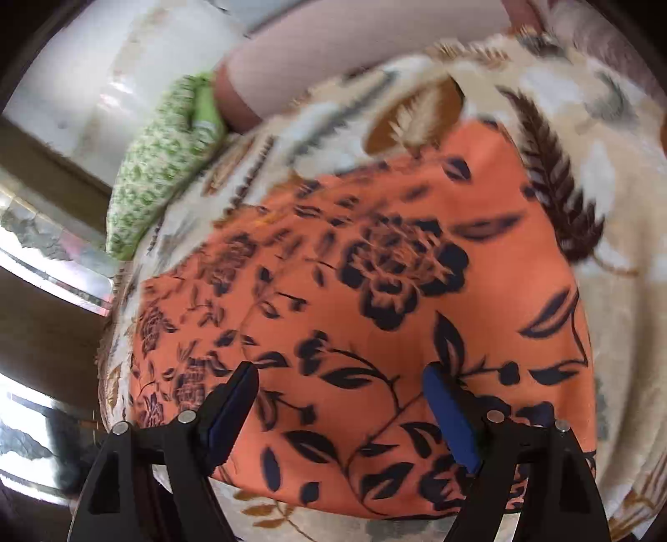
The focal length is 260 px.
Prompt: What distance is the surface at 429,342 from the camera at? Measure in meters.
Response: 0.121 m.

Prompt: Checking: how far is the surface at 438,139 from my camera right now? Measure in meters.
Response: 0.191 m.

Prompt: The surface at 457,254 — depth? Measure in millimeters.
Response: 130 mm.

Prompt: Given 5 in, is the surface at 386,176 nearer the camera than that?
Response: No.

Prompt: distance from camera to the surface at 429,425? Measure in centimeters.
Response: 10.4 cm.

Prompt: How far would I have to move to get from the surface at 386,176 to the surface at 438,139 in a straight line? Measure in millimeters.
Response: 73 mm.

